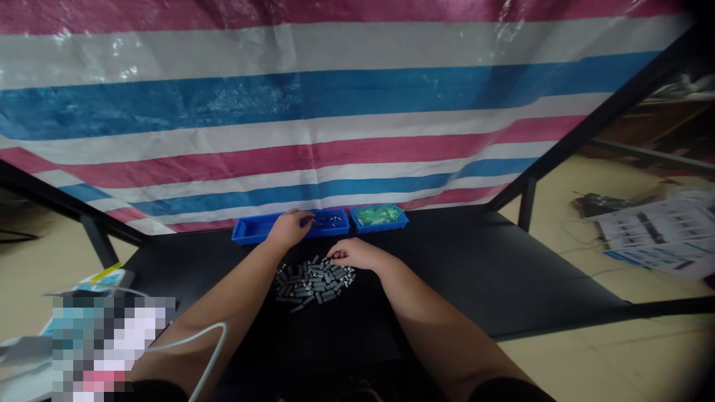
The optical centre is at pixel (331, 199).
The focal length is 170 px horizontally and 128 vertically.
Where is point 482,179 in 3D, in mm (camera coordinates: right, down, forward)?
(489, -88, 566)

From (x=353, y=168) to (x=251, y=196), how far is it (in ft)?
0.898

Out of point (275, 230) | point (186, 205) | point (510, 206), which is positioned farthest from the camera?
point (510, 206)

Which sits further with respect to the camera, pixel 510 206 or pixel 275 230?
pixel 510 206

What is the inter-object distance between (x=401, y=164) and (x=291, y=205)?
323 millimetres

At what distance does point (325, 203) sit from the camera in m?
0.514

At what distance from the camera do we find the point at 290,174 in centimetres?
39.9

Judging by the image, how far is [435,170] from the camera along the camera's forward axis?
43.5 centimetres

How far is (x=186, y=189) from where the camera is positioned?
1.278ft

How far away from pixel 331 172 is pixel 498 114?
13.97 inches

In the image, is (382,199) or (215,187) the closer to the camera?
(215,187)

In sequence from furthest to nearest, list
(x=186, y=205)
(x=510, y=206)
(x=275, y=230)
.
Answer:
(x=510, y=206) > (x=186, y=205) > (x=275, y=230)

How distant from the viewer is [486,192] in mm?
604

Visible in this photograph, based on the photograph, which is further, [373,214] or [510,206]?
[510,206]

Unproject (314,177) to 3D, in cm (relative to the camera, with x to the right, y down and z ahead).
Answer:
(-4.0, -7.1, 41.6)

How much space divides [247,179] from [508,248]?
0.889 m

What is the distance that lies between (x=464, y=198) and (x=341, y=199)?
457 mm

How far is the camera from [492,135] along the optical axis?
1.294 feet

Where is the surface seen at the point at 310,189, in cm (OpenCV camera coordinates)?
(-5.4, -3.9, 45.4)

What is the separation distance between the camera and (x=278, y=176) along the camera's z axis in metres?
0.397

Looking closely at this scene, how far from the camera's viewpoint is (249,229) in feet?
1.720

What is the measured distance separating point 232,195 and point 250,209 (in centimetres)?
7.6

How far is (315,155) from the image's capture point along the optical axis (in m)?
0.360
